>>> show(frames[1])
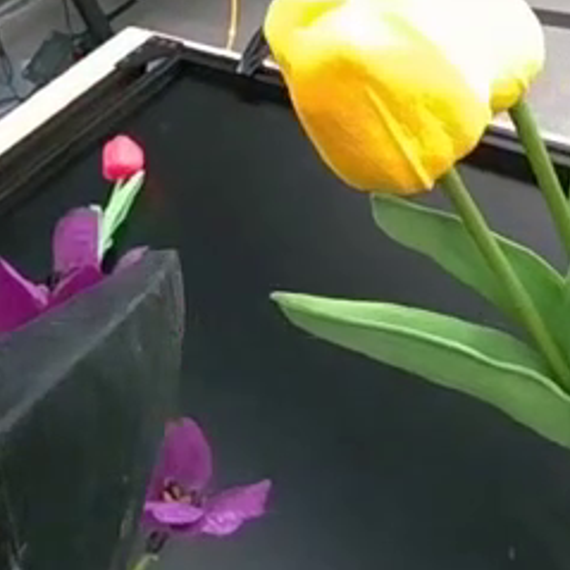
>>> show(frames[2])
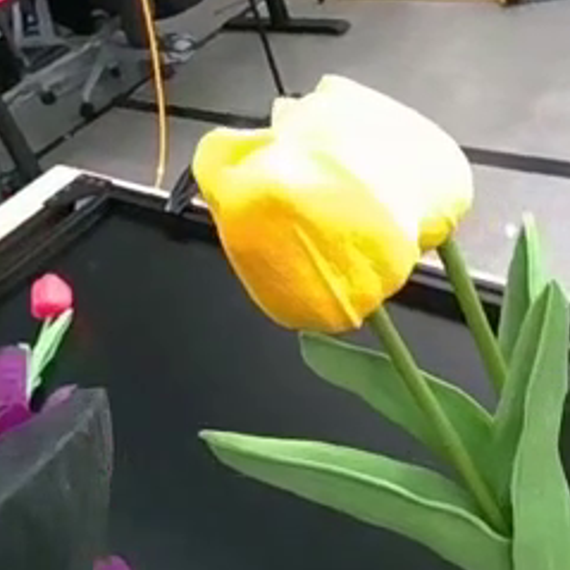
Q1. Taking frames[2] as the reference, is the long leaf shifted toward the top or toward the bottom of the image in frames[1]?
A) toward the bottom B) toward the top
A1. B

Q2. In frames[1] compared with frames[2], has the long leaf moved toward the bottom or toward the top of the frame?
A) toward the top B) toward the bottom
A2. A

